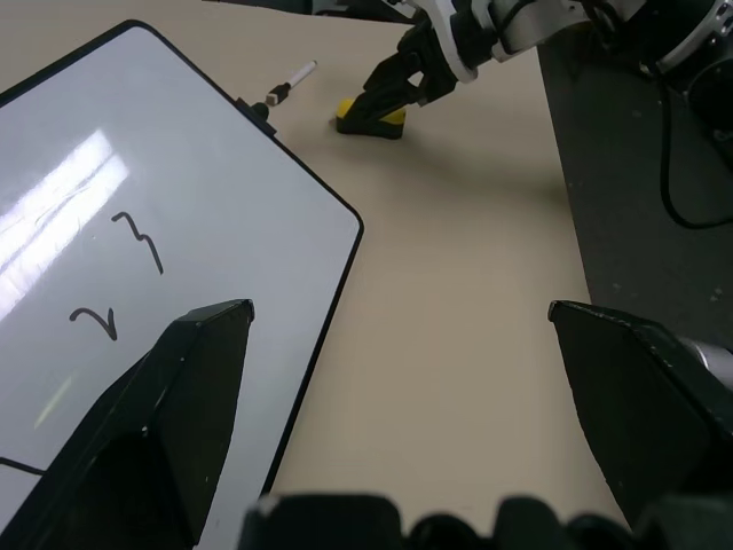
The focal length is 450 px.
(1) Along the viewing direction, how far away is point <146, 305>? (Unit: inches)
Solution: From the lens, point <146, 305> is about 7.7in away.
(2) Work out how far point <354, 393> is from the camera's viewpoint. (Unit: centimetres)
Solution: From the viewpoint of this photo, point <354, 393> is 25.2cm away.
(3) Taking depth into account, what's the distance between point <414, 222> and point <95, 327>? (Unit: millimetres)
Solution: The distance from point <414, 222> to point <95, 327> is 239mm.
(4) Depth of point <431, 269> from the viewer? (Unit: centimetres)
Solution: In camera coordinates, point <431, 269> has a depth of 32.4cm.
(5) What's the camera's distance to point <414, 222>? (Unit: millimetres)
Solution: Seen from the camera, point <414, 222> lies at a depth of 357mm.
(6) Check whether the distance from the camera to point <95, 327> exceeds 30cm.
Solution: no
